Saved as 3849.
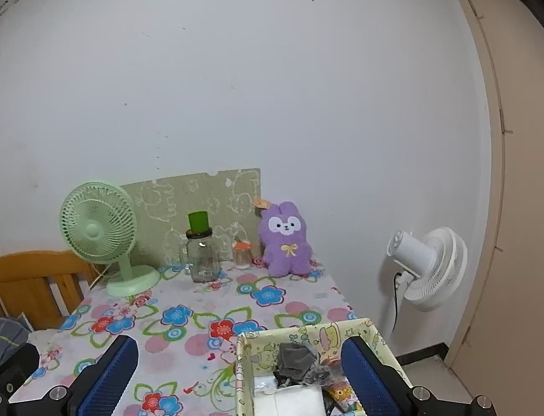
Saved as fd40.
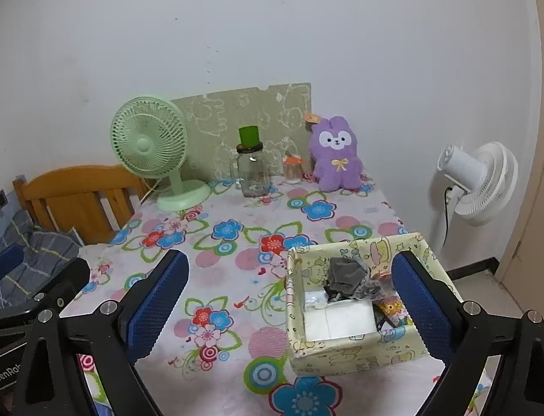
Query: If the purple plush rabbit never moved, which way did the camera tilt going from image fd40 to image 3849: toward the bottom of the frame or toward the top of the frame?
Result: toward the top of the frame
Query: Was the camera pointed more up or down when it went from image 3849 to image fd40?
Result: down
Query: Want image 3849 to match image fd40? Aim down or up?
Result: down
